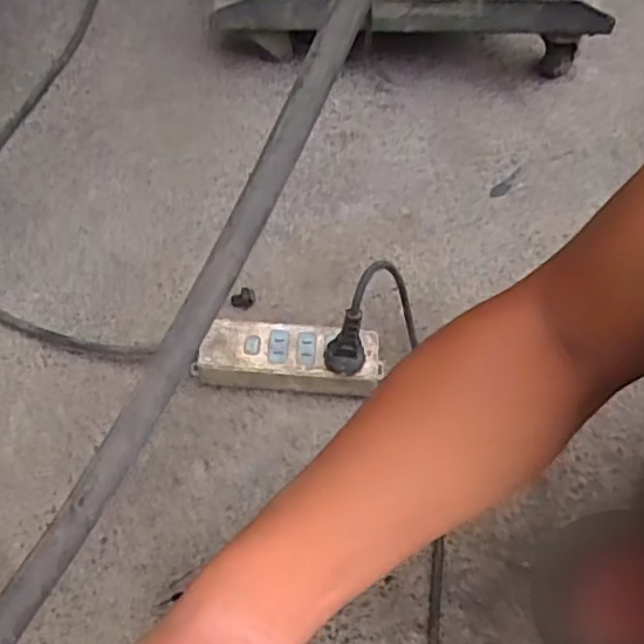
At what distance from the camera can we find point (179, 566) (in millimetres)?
501

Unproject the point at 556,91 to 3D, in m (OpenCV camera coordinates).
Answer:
(0.279, -0.272, 0.835)

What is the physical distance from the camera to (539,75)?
2.755 feet

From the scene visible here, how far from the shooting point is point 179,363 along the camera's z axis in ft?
1.346

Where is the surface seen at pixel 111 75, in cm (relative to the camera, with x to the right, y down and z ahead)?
(-25.3, -29.5, 82.5)

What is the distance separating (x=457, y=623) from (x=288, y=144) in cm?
36.3

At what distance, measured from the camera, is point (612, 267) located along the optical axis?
1.042ft

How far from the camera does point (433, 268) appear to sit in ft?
2.238

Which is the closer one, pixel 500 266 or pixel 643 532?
pixel 643 532

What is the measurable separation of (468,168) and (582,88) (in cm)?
21.1

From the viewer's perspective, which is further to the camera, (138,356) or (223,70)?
(223,70)

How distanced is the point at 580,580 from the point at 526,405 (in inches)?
10.42

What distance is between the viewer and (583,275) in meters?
0.338

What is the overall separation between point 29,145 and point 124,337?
0.970ft

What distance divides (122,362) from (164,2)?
21.87 inches

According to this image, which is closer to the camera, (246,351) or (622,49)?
(246,351)

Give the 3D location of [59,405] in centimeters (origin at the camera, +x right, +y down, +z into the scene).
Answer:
(-22.6, 7.2, 57.4)

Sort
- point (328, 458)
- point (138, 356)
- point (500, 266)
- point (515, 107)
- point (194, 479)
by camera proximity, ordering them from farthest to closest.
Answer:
point (515, 107) > point (500, 266) > point (138, 356) > point (194, 479) > point (328, 458)

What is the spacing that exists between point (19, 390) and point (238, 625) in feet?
1.184

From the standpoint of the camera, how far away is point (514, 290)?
38.4 centimetres

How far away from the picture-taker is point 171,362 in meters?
0.408

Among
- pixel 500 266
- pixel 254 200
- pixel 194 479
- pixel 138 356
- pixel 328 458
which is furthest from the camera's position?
pixel 500 266

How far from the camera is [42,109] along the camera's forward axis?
79.9 centimetres
